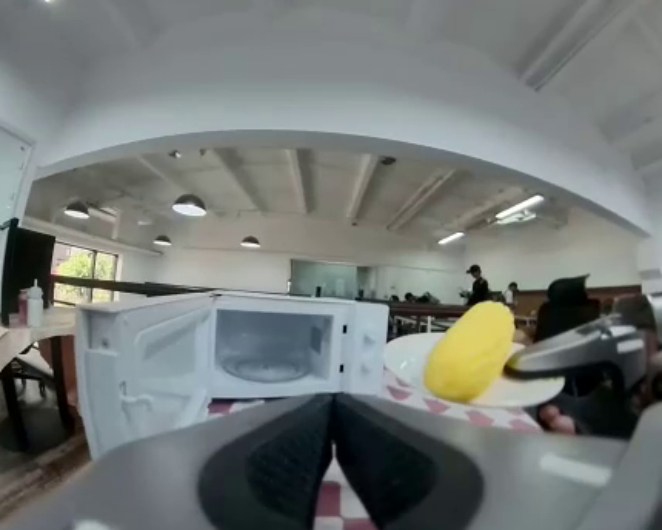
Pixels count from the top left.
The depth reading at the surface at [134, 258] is 4.2 metres.
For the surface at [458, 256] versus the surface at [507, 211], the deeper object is the surface at [458, 256].
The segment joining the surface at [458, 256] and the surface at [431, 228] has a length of 0.9 metres.
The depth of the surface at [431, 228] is 4.8 metres.
